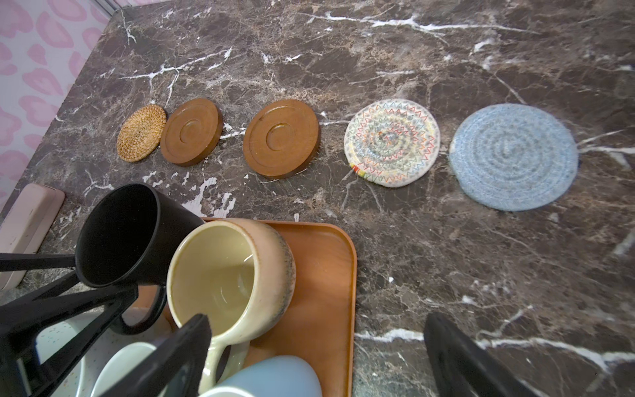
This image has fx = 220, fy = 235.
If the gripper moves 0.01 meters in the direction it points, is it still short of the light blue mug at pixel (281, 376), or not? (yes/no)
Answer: yes
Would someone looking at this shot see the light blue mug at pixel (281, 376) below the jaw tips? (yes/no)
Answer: yes
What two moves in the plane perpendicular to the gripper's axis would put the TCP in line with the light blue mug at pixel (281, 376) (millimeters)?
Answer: left by 24 millimeters, down by 98 millimeters
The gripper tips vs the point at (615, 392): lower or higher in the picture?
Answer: higher
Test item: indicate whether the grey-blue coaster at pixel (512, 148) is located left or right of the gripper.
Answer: right
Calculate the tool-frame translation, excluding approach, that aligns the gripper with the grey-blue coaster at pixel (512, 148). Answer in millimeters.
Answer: right by 198 millimeters, up by 29 millimeters
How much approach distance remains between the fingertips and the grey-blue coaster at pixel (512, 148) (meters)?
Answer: about 0.15 meters
